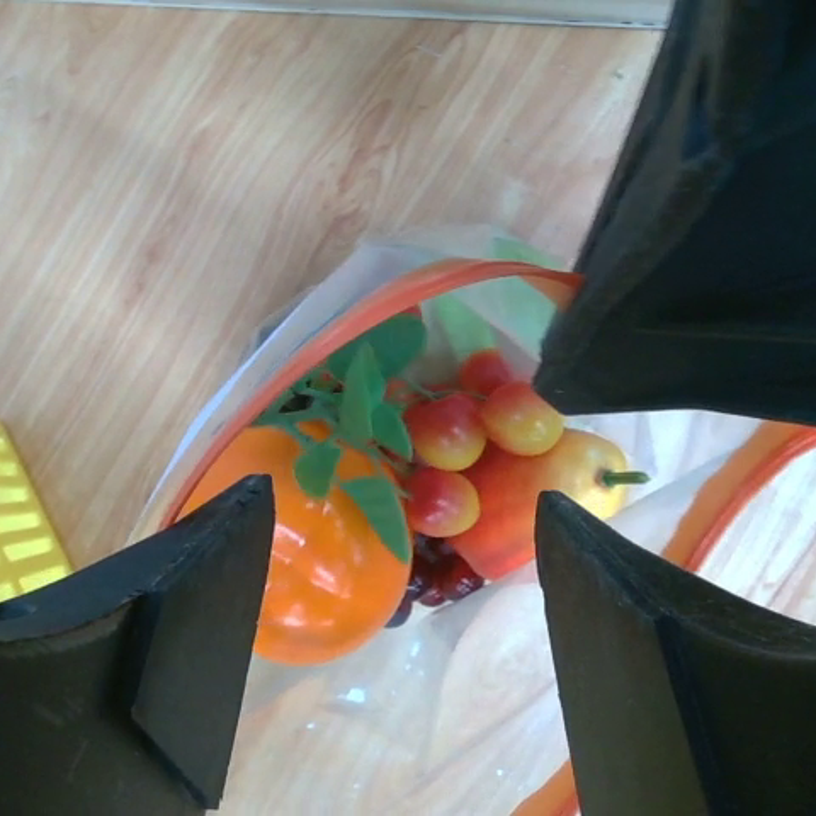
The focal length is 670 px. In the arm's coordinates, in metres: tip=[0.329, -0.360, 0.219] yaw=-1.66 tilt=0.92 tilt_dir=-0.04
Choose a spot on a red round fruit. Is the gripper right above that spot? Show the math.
Red round fruit: pixel (441, 505)
Where the gripper would land: (417, 480)
Error right in the picture ~ 0.008 m
Error up in the picture ~ -0.007 m
Picture right, in the arm's axes = (cos(yaw), sin(yaw)) = (cos(-1.66), sin(-1.66)) = (-0.089, -0.996)
Picture up, in the arm's axes = (-sin(yaw), cos(yaw)) = (0.996, -0.089)
Move = error right * picture right + error up * picture up = 0.008 * (-0.089, -0.996) + (-0.007) * (0.996, -0.089) = (-0.008, -0.007) m
Goal = tip + move = (0.329, -0.360) + (-0.008, -0.007) = (0.321, -0.367) m
Length of the move = sqrt((-0.008)**2 + (-0.007)**2) = 0.011 m
Lined up (within 0.02 m)? 0.011 < 0.02, so yes
